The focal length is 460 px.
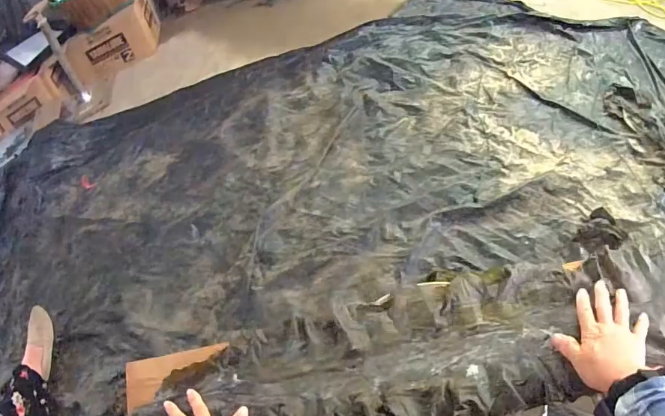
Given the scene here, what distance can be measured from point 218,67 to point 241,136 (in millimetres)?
500

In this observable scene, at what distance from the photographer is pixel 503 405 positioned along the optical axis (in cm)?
48.1

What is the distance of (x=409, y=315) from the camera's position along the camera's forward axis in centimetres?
58.1

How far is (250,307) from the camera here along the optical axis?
3.483 ft

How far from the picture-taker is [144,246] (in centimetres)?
126.4

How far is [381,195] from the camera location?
1.208 m

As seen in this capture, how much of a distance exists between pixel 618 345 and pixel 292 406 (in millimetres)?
407

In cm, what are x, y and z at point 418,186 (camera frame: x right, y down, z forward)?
(22.3, -5.6, 118.8)

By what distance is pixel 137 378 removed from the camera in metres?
0.601

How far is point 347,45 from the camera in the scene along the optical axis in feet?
5.421

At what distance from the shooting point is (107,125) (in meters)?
1.746

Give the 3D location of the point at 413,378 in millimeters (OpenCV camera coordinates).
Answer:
(95, 208, 528)

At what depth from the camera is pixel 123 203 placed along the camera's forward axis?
4.658 feet

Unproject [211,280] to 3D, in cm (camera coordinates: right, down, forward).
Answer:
(-31.5, 17.6, 114.6)
